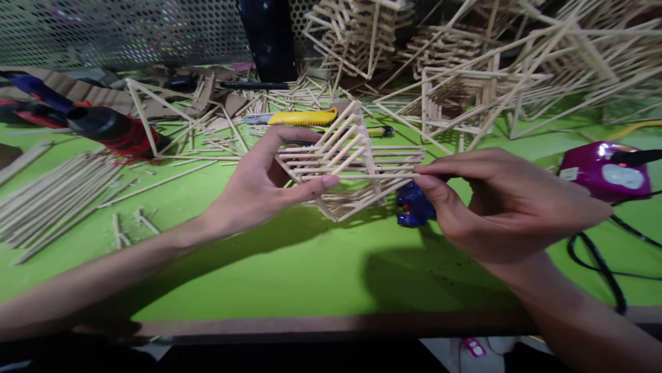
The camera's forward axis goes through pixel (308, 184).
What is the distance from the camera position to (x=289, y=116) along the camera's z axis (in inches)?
11.35

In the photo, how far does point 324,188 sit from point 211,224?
91 mm

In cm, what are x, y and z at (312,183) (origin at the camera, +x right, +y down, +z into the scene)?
(0.3, -0.1, 11.7)

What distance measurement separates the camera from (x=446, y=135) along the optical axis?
0.275m

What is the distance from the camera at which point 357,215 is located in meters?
0.225

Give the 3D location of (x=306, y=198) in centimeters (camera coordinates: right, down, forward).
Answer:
(-0.2, 1.3, 11.6)

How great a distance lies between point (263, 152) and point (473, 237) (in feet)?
0.555

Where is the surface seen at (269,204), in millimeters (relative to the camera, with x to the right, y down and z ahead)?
(-28, 19, 118)

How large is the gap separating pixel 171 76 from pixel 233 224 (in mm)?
461

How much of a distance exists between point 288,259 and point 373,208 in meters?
0.146

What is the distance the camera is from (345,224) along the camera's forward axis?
0.730 ft

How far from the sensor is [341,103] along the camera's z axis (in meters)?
0.290

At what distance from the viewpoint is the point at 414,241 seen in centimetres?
20.9

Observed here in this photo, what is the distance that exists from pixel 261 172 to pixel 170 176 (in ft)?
0.795

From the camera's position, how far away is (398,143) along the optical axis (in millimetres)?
274

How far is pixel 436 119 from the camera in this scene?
27.0 cm

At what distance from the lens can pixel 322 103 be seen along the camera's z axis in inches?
12.26
